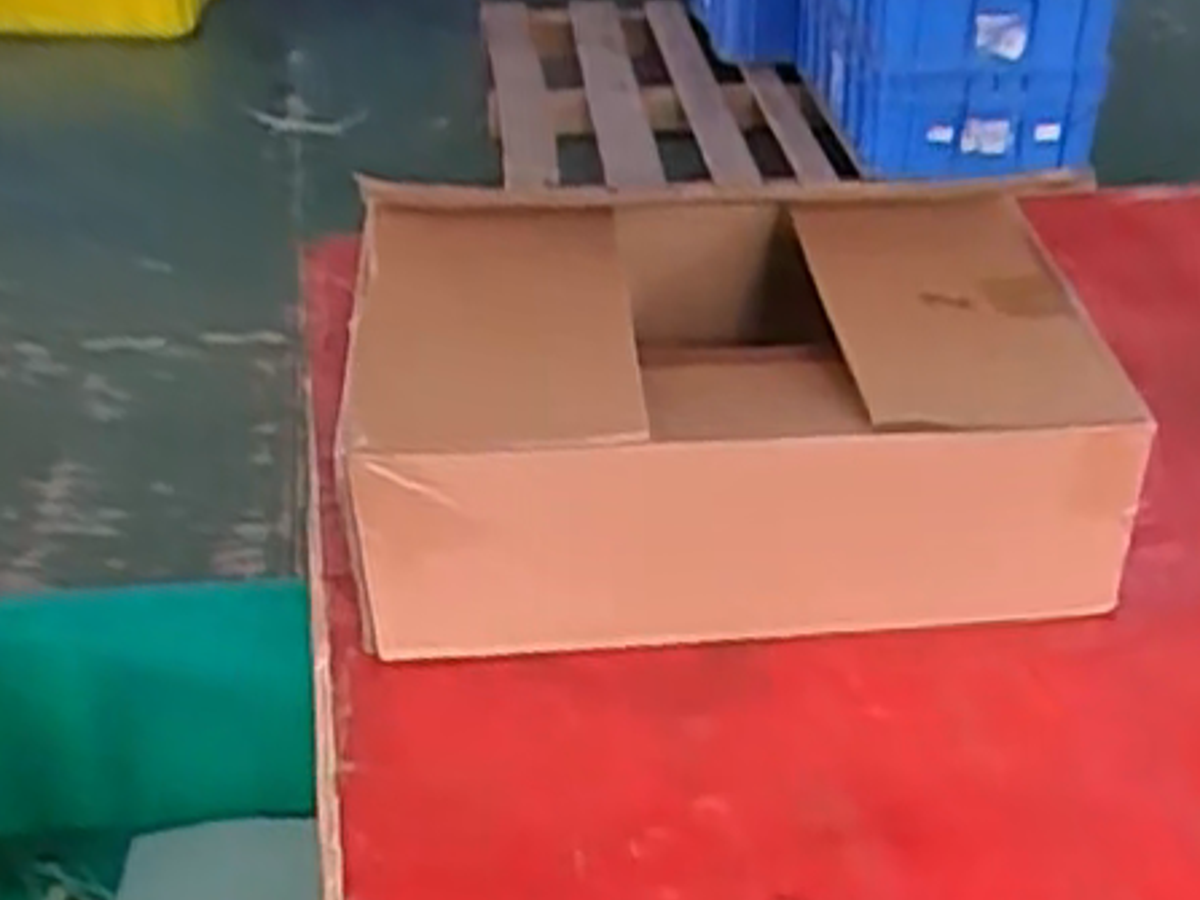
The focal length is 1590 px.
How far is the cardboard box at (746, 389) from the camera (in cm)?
77.0
